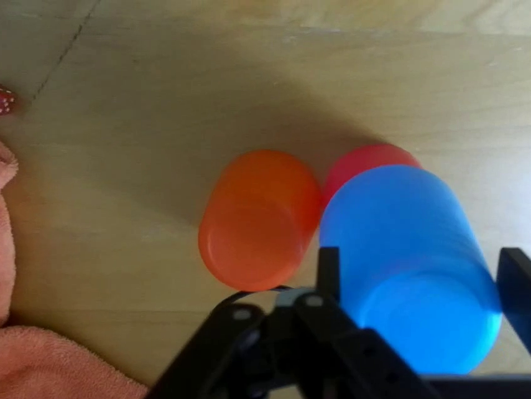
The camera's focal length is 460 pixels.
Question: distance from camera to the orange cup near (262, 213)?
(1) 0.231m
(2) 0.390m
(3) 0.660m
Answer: 1

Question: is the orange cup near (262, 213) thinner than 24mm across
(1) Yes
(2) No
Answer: 2

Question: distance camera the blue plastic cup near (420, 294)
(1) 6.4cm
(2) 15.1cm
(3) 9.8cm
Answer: 2

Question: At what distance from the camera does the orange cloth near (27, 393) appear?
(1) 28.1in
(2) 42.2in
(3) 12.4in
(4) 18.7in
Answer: 3

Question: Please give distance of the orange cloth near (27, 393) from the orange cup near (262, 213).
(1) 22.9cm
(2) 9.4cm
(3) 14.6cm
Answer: 1

